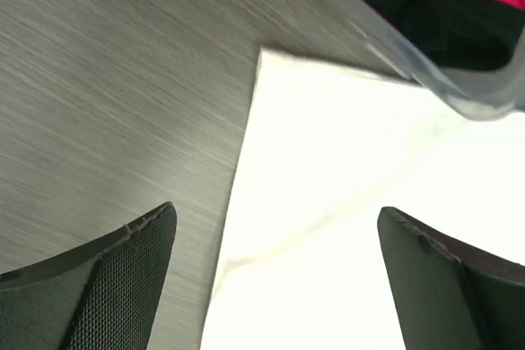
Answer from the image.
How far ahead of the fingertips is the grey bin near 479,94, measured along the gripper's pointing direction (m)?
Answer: 0.107
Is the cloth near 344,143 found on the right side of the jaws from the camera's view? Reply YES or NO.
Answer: YES
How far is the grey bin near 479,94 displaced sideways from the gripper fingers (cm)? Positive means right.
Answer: +13.4
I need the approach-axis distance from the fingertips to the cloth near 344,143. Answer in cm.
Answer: 13.5
